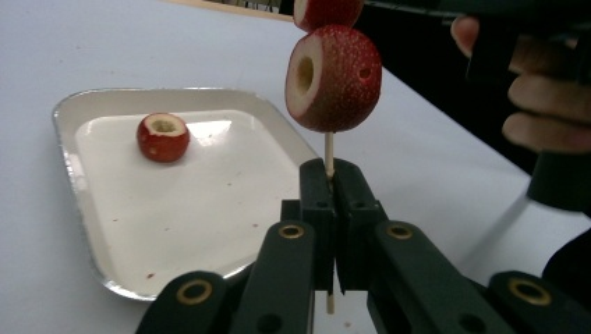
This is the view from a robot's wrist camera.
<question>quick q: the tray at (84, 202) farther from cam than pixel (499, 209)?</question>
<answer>No.</answer>
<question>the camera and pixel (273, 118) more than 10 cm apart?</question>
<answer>Yes.</answer>
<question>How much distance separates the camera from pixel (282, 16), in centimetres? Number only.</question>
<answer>54.5</answer>
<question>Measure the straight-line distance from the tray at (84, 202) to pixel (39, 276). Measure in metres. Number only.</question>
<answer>0.035</answer>
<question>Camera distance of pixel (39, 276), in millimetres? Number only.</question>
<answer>125</answer>
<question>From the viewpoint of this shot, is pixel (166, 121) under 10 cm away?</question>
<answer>No.</answer>
